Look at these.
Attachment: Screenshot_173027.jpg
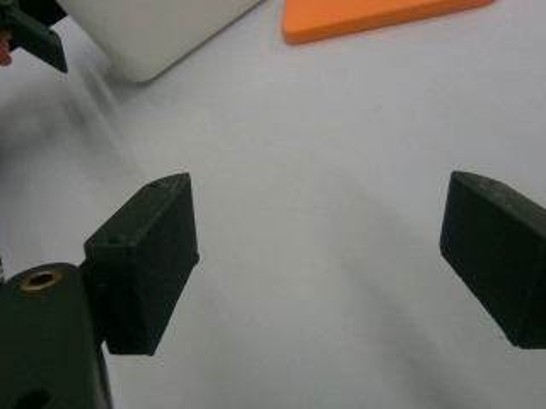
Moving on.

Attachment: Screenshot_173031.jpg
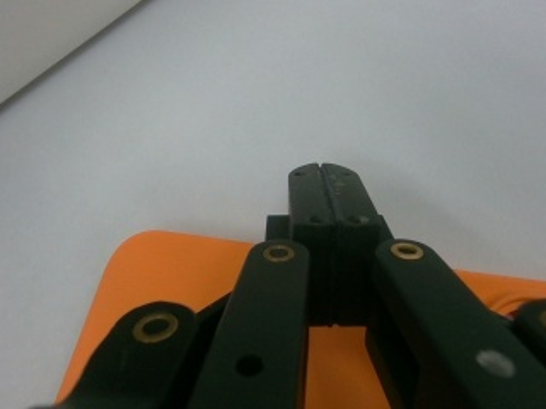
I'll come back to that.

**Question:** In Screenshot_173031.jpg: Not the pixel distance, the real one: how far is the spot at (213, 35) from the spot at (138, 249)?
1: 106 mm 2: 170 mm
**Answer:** 1

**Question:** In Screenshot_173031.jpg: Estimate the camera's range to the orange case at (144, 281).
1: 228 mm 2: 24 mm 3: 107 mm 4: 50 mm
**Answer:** 3

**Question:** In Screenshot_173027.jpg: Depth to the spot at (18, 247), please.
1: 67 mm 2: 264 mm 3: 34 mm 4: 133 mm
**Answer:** 2

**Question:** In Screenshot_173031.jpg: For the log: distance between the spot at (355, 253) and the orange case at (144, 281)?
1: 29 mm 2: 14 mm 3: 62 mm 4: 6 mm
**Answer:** 3

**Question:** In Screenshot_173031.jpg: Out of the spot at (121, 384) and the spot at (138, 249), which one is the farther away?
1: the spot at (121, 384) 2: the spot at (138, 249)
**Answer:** 2

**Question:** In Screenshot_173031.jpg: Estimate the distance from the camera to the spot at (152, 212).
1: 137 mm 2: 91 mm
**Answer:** 1

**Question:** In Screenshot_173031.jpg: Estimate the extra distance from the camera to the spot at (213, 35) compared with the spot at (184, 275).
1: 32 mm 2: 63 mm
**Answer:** 2

